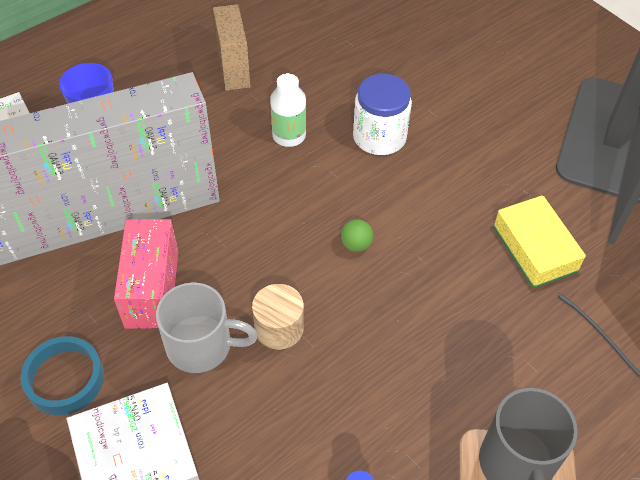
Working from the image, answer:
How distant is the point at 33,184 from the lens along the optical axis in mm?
997

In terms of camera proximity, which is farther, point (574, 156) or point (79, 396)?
point (574, 156)

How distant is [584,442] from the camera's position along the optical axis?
95.9cm

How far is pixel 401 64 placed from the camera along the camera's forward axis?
1318mm

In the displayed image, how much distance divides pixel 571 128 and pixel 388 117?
11.45 inches

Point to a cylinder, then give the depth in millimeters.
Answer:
(278, 316), 989 millimeters

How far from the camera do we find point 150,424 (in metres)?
0.93

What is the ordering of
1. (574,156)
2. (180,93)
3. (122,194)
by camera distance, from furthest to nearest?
1. (574,156)
2. (122,194)
3. (180,93)

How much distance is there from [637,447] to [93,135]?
2.383 ft

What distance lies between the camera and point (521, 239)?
1.07m

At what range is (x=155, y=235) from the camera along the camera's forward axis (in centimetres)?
103.2

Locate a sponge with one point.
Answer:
(538, 241)

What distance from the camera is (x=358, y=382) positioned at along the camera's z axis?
100.0 cm

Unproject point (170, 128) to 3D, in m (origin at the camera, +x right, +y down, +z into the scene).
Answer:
(-0.181, -0.135, 1.008)

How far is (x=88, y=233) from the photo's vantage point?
3.624 feet

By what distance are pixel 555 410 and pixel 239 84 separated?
0.75 meters

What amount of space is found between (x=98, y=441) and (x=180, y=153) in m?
0.36

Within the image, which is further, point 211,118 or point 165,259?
point 211,118

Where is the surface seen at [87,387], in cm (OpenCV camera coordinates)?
(-27.0, 17.1, 96.6)
